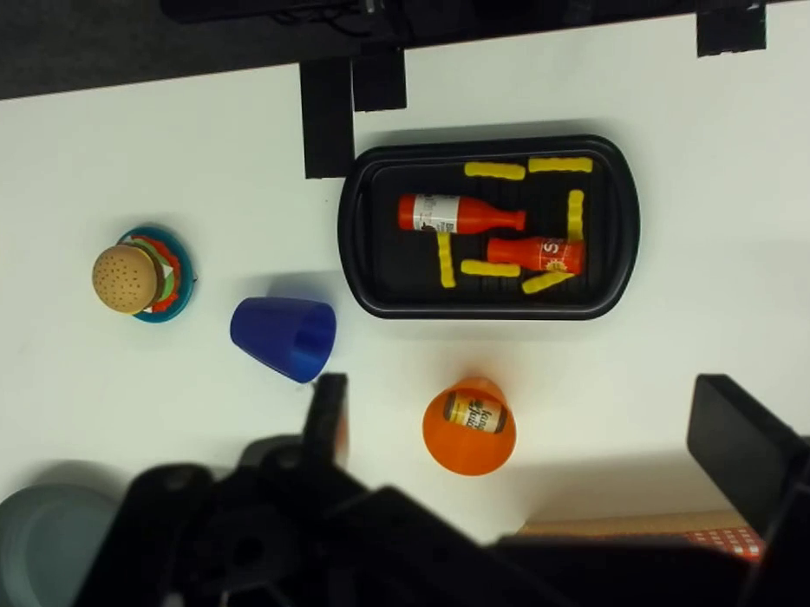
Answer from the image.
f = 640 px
### Would someone be mistaken to describe the orange cup seen at 467,450 as bigger than the black tray seen at 399,269?
yes

### When resizing the outline of the blue cup seen at 282,337 to match the black tray seen at 399,269, would a scale factor above 1 be an error?
no

### A curtain drawn across the picture starting from the right side would cover which first, the orange cup seen at 467,450 or the blue cup seen at 282,337?
the orange cup

### Excluding the object nearer the left edge of the view, which one remains, the blue cup seen at 282,337 or the orange cup seen at 467,450?
the orange cup

